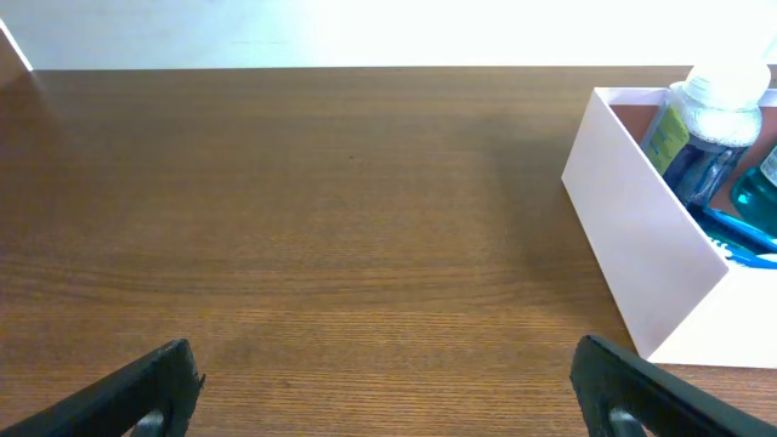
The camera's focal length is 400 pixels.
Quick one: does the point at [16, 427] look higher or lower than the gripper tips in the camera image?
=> Lower.
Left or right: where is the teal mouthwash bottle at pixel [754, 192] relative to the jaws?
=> Right.
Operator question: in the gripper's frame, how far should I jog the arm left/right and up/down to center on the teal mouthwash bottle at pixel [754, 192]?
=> Right: 30.8 cm and down: 5.2 cm.
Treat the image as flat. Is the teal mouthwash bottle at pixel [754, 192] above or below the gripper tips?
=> Above.
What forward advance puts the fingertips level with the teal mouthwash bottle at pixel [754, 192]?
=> 23.7 cm.
